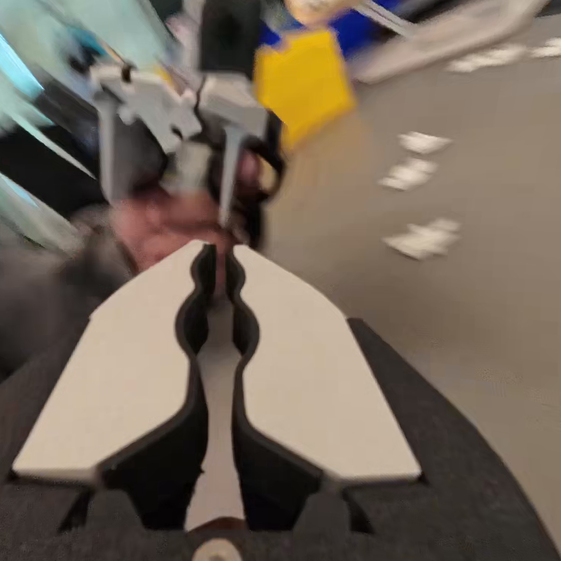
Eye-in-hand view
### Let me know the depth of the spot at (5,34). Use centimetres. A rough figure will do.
It's 416 cm away.

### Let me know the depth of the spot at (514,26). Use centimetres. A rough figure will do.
It's 51 cm away.

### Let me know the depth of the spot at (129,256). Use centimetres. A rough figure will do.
It's 27 cm away.

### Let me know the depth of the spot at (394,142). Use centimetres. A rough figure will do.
It's 45 cm away.

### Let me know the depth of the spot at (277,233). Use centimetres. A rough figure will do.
It's 42 cm away.

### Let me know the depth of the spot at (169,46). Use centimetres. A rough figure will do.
It's 461 cm away.

